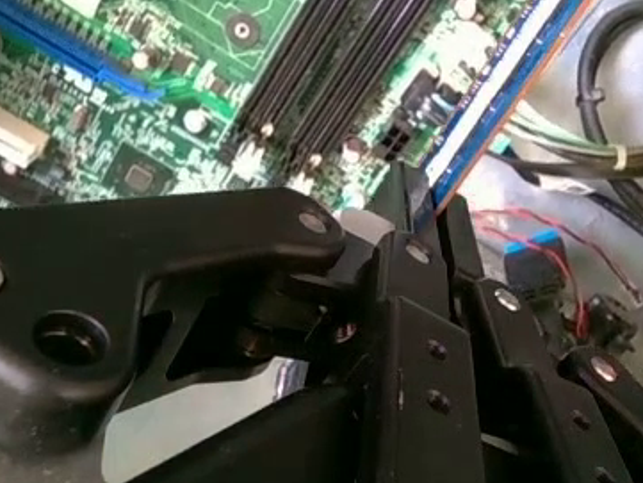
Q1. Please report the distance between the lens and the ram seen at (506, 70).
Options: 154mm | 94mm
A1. 154mm

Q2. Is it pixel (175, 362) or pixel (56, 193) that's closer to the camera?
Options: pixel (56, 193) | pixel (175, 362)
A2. pixel (175, 362)

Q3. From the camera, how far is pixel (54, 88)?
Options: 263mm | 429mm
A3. 263mm

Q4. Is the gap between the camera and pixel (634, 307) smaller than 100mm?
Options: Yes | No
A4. No

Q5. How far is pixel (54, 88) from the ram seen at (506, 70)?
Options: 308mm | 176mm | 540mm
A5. 176mm

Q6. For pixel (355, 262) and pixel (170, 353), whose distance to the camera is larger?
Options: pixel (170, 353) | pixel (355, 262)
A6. pixel (355, 262)

